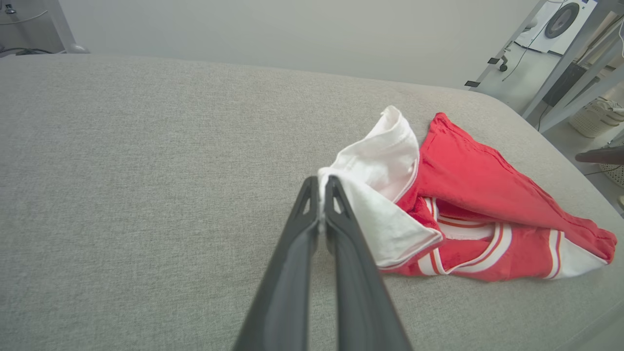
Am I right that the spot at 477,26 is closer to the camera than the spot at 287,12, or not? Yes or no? no
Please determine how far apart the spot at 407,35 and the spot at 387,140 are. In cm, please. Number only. 67.8
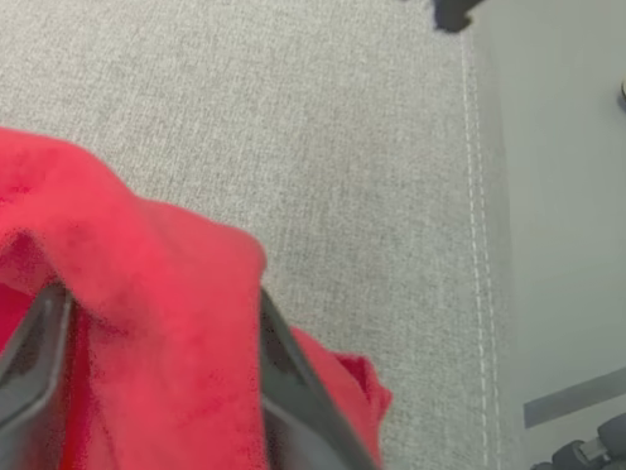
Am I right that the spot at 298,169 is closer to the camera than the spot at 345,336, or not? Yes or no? no
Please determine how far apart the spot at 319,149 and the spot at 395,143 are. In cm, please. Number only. 3.2
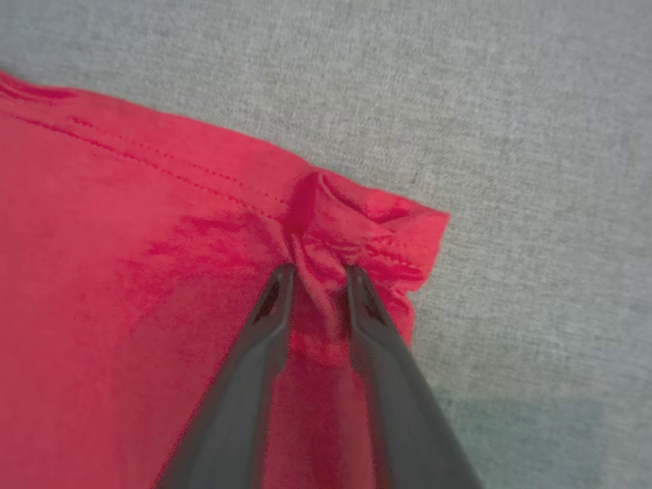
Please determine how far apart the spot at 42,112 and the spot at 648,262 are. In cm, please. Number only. 18.6
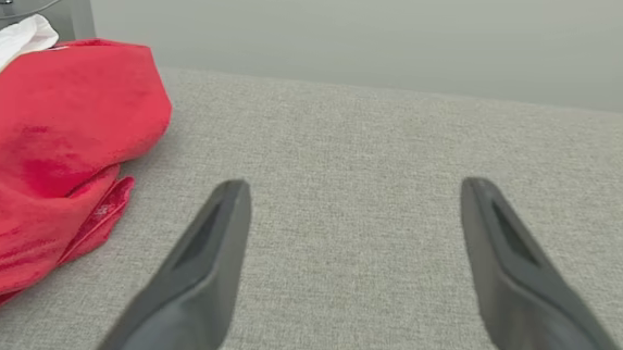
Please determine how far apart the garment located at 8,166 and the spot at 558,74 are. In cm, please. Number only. 63.6
